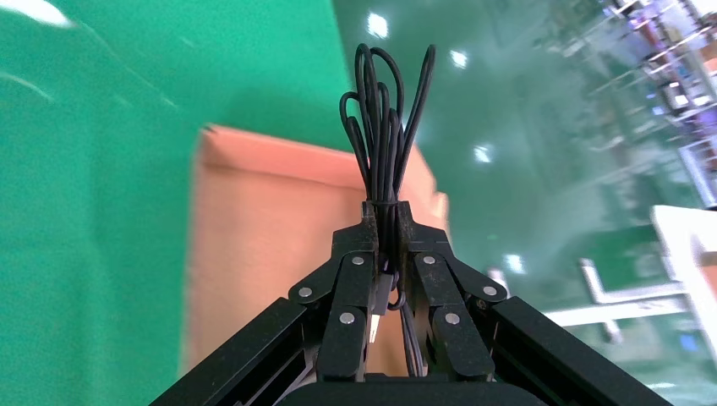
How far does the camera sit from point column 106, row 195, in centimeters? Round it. 26
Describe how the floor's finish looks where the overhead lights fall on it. It is smooth and glossy, with bright white reflections of the lights.
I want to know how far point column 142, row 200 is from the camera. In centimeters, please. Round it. 27
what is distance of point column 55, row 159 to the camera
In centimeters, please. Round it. 25
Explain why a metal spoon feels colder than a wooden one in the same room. Metal conducts heat away from your hand faster than wood does, so it feels colder at the same temperature.
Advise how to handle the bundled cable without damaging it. Grip the bundle gently around its tied middle and avoid yanking or sharply bending the loops.
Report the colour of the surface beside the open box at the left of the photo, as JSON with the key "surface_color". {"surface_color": "green"}
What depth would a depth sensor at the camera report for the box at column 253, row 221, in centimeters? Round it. 32
